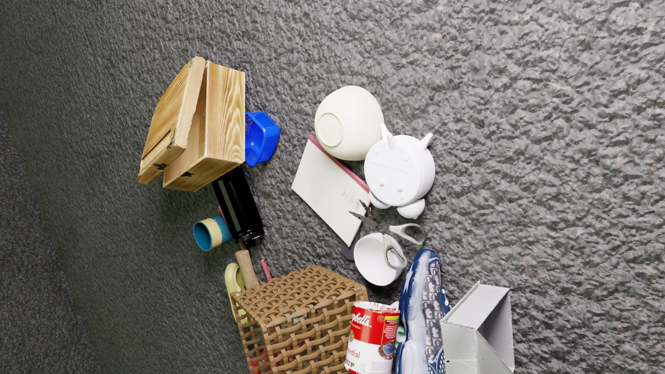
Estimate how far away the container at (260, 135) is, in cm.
112.3
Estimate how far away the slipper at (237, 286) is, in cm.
132.2
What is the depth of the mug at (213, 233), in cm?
130.6
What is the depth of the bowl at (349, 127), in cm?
92.9
